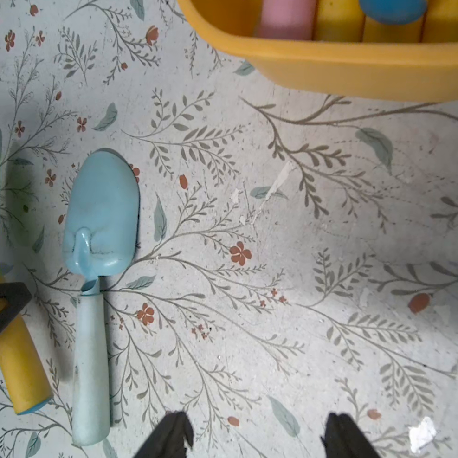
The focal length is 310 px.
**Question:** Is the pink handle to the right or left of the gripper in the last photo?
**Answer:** right

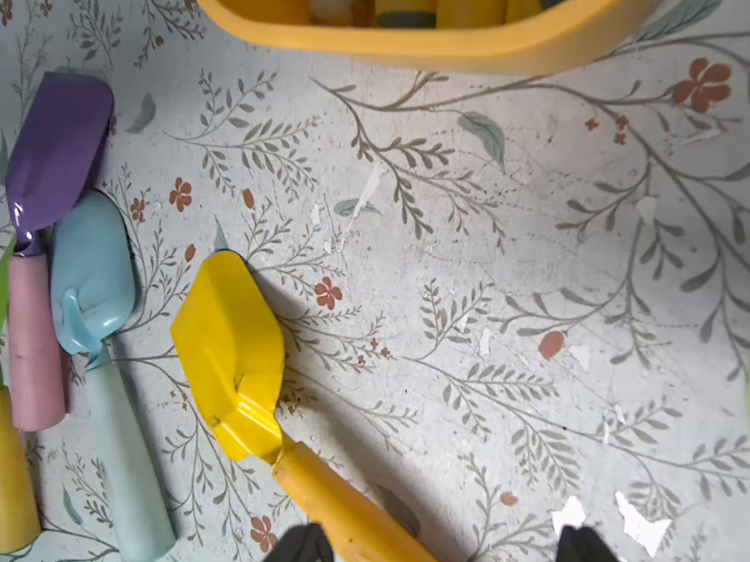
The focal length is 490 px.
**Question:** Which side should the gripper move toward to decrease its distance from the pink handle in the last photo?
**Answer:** left

